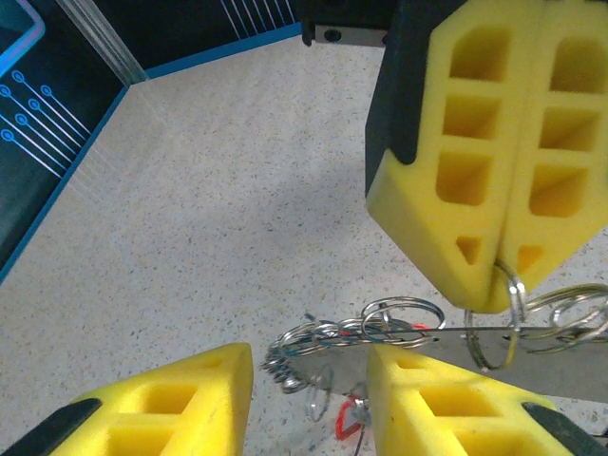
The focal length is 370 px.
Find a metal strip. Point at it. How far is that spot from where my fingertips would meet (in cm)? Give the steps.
Where the fingertips would meet: pixel (308, 363), depth ≈ 9.3 cm
Metal strip: pixel (117, 54), depth ≈ 71.7 cm
Forward = object depth - fingertip depth = 71.7 - 9.3 = 62.4 cm
Right of the fingertips ≈ -36.7 cm
Down from the fingertips ≈ -37.3 cm
Distance = √(forward² + right² + down²) = √(62.4² + (-36.7)² + (-37.3)²) = 81.4 cm
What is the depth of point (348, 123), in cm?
42.5
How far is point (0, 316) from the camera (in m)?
0.44
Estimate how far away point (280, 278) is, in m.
0.33
